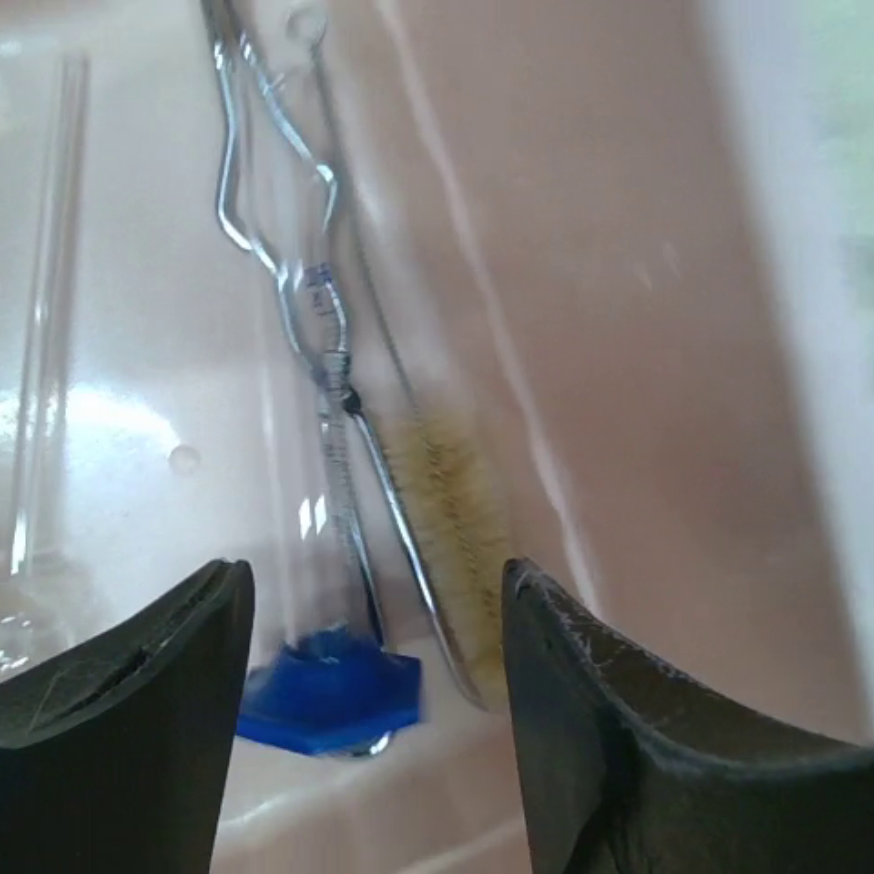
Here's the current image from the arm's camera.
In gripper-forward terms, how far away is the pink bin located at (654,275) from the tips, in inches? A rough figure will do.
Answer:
5
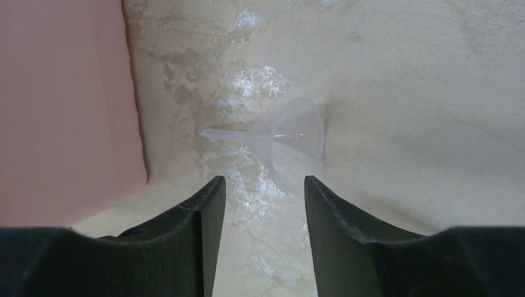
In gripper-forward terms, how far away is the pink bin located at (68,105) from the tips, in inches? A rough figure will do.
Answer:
3
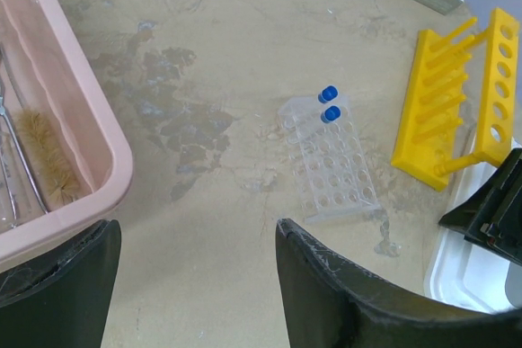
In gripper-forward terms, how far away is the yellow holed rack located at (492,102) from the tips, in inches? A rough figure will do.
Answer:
10
